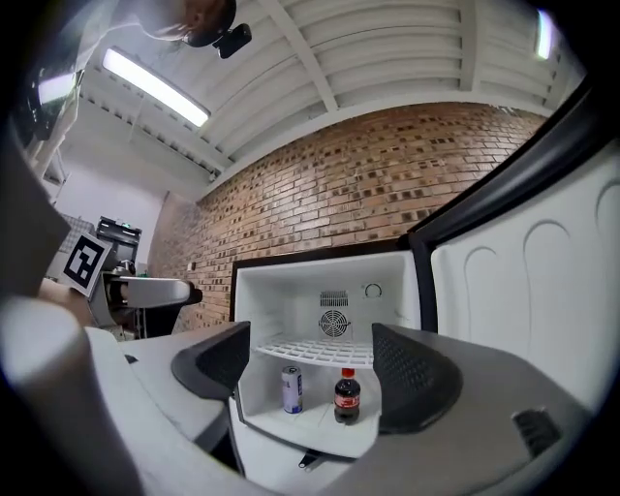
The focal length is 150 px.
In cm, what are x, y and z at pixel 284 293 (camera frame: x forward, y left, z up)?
(49.1, 9.6, -15.0)

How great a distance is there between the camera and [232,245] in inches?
46.55

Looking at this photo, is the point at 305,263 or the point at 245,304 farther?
the point at 245,304

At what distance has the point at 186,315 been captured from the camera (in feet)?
4.48

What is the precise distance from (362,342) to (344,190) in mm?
789

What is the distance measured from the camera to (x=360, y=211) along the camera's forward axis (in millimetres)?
761

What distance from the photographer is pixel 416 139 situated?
0.71 metres

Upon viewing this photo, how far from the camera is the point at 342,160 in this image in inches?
35.65

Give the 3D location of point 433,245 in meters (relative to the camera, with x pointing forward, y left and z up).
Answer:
(0.141, -0.141, 0.005)

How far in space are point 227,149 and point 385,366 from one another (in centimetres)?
246.3

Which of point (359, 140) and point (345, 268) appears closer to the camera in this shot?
point (345, 268)

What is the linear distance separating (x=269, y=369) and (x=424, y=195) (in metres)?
1.01

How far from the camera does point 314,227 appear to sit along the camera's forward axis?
0.86 meters

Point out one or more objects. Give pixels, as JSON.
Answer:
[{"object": "can", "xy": [292, 389]}, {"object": "white wire shelf", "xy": [316, 351]}]

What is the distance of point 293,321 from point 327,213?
61.6 centimetres

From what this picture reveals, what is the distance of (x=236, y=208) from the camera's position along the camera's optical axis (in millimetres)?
1303

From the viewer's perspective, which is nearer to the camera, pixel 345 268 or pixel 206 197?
pixel 345 268

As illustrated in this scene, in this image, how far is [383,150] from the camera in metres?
0.79
